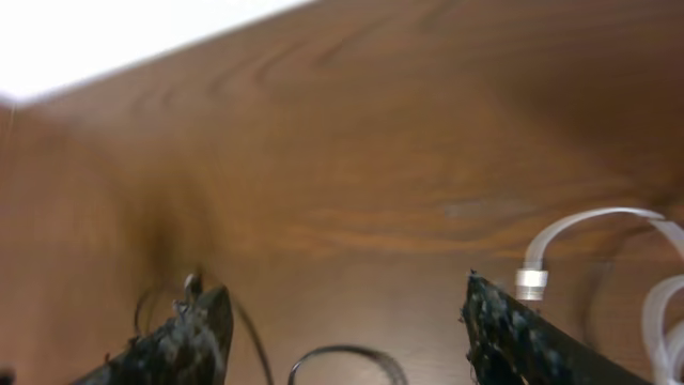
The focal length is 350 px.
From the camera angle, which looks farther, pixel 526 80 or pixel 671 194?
pixel 526 80

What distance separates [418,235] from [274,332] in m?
0.195

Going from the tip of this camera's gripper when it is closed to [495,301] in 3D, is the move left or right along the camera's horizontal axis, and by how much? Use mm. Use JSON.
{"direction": "right", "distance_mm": 36}

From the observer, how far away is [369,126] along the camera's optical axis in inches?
15.54

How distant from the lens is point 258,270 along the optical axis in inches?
16.47

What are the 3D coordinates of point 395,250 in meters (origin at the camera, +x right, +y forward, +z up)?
(0.057, 0.347, -0.060)

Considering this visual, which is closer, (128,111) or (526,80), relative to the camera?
(526,80)

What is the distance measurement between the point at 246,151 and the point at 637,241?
42.2 centimetres

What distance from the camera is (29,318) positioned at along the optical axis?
619 mm

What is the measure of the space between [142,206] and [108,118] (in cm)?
23.8

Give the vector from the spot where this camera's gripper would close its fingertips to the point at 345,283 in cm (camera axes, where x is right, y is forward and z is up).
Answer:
(0.7, 26.9, -6.2)

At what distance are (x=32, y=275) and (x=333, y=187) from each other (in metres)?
0.648

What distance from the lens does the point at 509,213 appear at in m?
0.309

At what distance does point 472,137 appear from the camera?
339 mm

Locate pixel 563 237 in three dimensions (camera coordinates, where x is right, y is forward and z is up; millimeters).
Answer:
(187, 286, -39)

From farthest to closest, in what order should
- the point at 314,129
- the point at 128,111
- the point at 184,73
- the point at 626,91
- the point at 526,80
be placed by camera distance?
1. the point at 128,111
2. the point at 184,73
3. the point at 314,129
4. the point at 526,80
5. the point at 626,91

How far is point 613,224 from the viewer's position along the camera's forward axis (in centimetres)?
27.3

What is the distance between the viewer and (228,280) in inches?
17.12

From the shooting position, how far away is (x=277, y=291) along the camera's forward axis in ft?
1.309

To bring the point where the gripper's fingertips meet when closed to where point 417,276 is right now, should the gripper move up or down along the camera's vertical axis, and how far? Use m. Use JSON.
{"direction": "down", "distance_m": 0.047}

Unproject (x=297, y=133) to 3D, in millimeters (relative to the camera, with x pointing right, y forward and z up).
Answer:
(-52, 440, 73)

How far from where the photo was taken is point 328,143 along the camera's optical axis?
41.5 cm

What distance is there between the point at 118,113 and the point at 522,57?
0.669 meters

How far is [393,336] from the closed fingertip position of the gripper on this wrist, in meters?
0.262

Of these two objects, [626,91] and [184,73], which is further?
[184,73]

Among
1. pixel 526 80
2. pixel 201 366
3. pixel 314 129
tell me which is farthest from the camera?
pixel 314 129

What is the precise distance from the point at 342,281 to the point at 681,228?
28.1 cm
